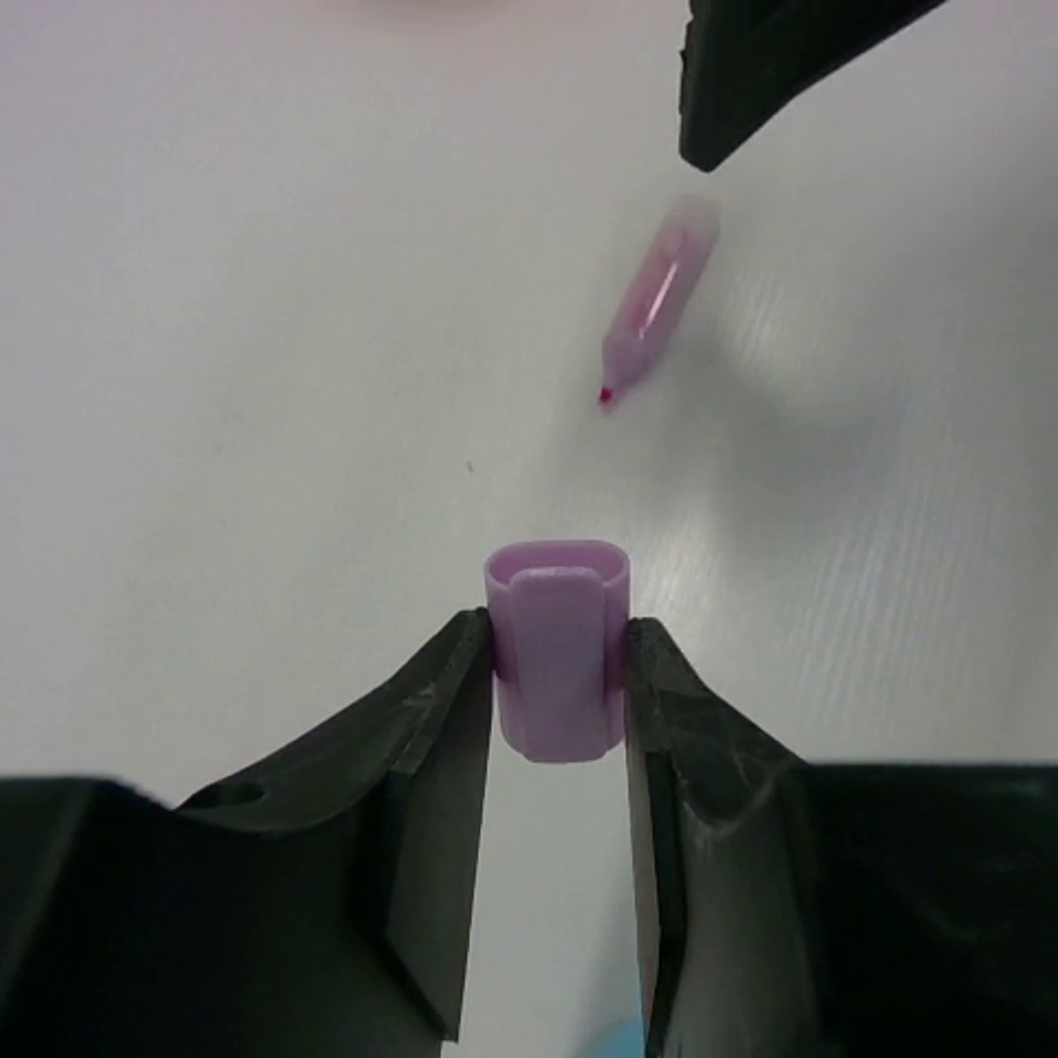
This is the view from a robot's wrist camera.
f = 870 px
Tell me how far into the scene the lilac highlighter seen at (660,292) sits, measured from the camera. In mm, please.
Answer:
372 millimetres
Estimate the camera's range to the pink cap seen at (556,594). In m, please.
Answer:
0.134 metres
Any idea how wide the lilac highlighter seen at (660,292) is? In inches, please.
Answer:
1.0 inches
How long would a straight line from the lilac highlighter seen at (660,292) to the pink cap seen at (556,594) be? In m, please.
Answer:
0.267 metres
